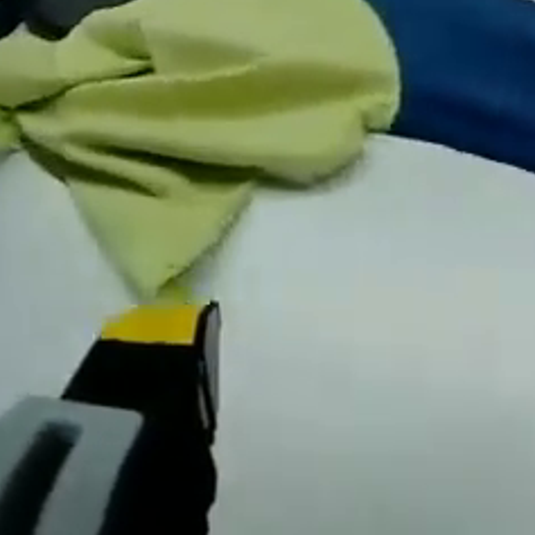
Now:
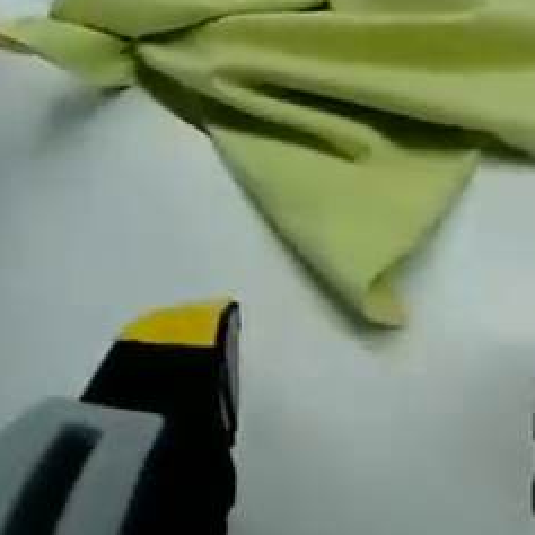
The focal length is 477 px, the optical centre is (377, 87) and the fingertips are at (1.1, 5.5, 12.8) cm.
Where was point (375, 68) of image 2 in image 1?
[179, 121]
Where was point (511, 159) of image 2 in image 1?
[279, 187]
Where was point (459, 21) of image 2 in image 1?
[240, 73]
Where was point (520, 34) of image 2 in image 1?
[296, 77]
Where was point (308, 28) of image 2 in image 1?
[132, 91]
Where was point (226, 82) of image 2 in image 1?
[73, 145]
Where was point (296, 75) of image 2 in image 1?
[121, 135]
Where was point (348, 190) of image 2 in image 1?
[153, 222]
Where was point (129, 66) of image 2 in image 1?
[11, 131]
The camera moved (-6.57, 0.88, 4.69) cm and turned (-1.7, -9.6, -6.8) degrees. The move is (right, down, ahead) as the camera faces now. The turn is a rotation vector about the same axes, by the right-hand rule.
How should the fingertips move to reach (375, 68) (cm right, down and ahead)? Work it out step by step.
Same point in image 1: (179, 121)
Lens distortion: too large to triangulate
Estimated depth ≈ 21.5 cm
Right of the camera = (x − centre x) × depth / focal length = (375 − 377) × 21.5 / 477 = -0.1 cm
Down from the camera = (y − centre y) × depth / focal length = (68 − 87) × 21.5 / 477 = -0.9 cm
Offset = (right, down, depth) − fingertips = (-0.1, -0.9, 21.5) − (1.1, 5.5, 12.8) = (-1.2, -6.4, 8.7) cm
Would closing now pinch that exact spot? no
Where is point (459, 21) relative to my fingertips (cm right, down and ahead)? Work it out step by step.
Same point in image 1: (240, 73)
Lens distortion: small
With the camera's turn undone = (240, 73) rotated by (1.7, 9.6, 6.8) degrees = (326, 49)
Shift in x = 326 − 459 = -133 px
Pixels from centre = 326 − 377 = -51 px
Depth = (focal length × move right − pixels from centre × move ahead) / shift = (477 × (-6.57) − (-51) × 4.69) / (-133) = (-3133.89 − (-239.19)) / (-133) = -2894.7 / (-133) = 21.8 cm
Right of the camera = (x − centre x) × depth / focal length = (459 − 377) × 21.8 / 477 = 3.7 cm
Down from the camera = (y − centre y) × depth / focal length = (21 − 87) × 21.8 / 477 = -3.0 cm
Offset = (right, down, depth) − fingertips = (3.7, -3.0, 21.8) − (1.1, 5.5, 12.8) = (2.6, -8.5, 9.0) cm
Would closing now pinch that exact spot? no
